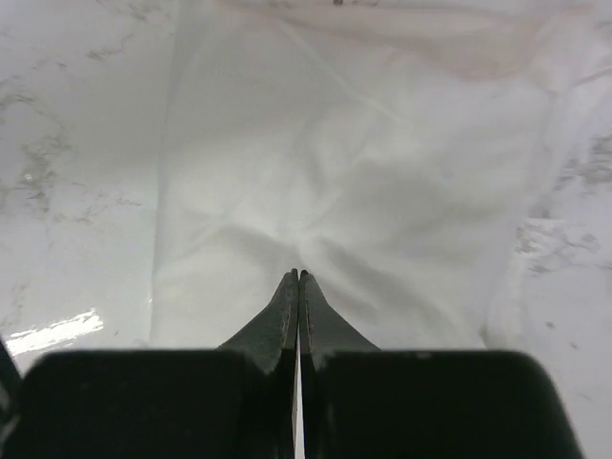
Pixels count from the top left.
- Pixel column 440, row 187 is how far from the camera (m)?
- 0.200 meters, roughly.
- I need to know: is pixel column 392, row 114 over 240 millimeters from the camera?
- no
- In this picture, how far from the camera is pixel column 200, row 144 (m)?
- About 0.190 meters from the camera.
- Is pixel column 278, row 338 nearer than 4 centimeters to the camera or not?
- no
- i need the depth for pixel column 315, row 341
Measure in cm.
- I'd estimate 8.1 centimeters.
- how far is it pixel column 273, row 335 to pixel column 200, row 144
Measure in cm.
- Approximately 13.2 centimeters.
